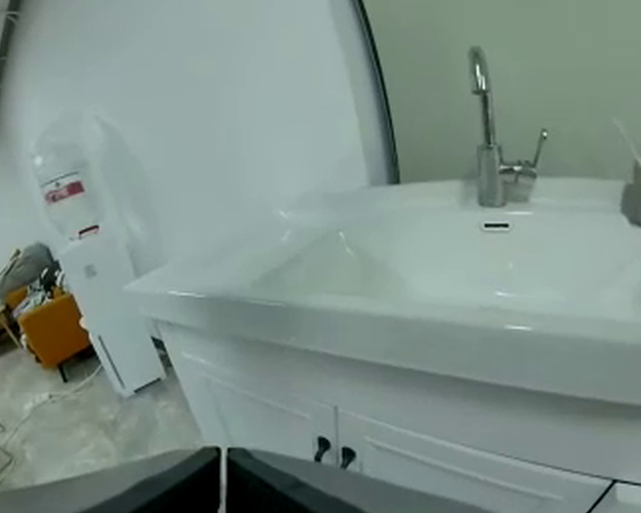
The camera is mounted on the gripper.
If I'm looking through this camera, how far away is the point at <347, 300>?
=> around 25.4 centimetres
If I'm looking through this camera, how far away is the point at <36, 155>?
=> around 95.9 centimetres
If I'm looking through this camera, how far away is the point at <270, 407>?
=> around 38.5 centimetres
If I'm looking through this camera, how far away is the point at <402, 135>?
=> around 78.0 centimetres
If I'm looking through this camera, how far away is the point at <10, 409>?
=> around 104.8 centimetres
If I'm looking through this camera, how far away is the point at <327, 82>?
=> around 66.9 centimetres
